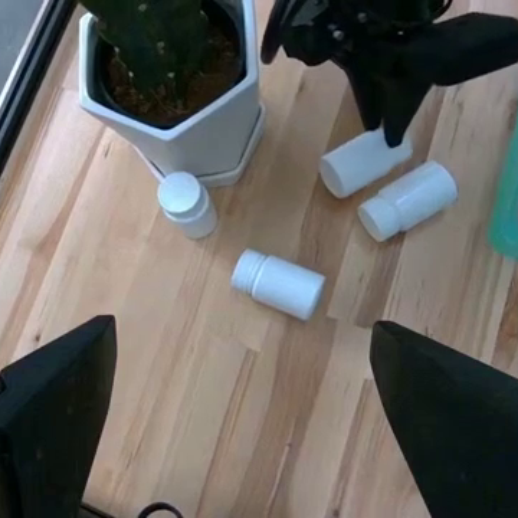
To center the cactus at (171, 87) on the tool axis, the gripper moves 3.7 cm to the left and 6.0 cm up.
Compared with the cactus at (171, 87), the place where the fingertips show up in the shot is lower.
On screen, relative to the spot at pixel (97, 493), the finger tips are higher.
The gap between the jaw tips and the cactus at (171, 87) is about 26.1 cm.
